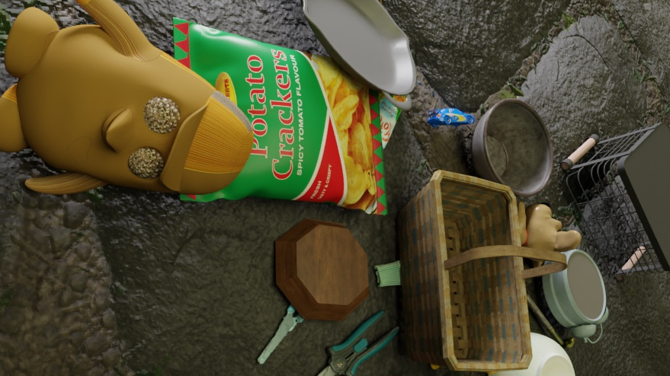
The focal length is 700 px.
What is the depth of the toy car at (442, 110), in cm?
99.1
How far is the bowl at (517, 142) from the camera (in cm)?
103.7
